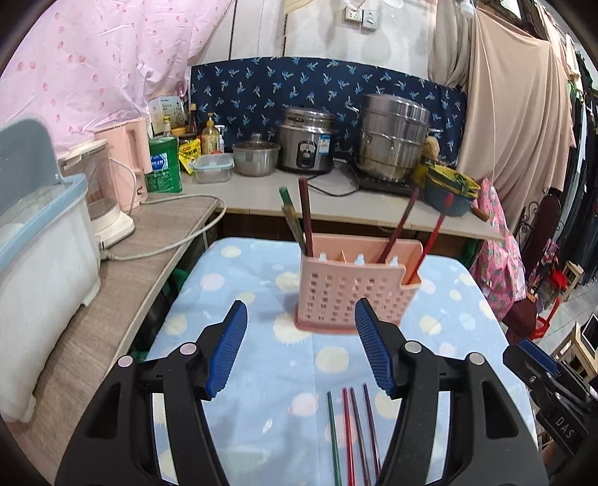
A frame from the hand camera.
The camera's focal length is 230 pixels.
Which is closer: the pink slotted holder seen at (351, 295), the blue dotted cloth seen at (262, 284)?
the pink slotted holder
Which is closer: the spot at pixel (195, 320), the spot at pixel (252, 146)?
the spot at pixel (195, 320)
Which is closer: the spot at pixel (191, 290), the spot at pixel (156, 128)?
the spot at pixel (191, 290)
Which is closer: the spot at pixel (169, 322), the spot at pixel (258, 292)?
the spot at pixel (169, 322)
